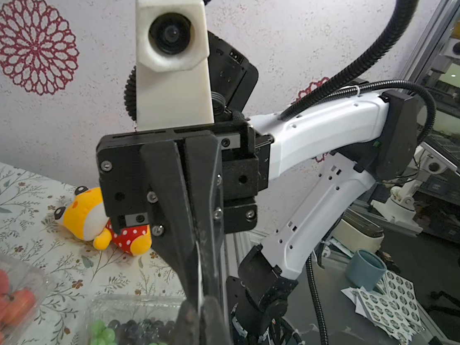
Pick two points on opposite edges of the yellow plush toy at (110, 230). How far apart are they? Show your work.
Physical span ≈ 16.5 cm
Edges: (73, 201), (141, 254)
Apparent span = √((141 − 73)² + (254 − 201)²) = 86 px
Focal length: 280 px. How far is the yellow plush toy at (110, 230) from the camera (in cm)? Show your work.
Depth = focal length × physical span ÷ apparent span = 280 × 16.5 ÷ 86 = 53.7 cm
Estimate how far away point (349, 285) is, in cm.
71.9
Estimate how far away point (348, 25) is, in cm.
60.8
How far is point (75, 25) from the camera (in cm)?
63.3
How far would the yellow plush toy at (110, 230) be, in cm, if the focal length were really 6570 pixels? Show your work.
Depth = focal length × physical span ÷ apparent span = 6570 × 16.5 ÷ 86 = 1260.5 cm
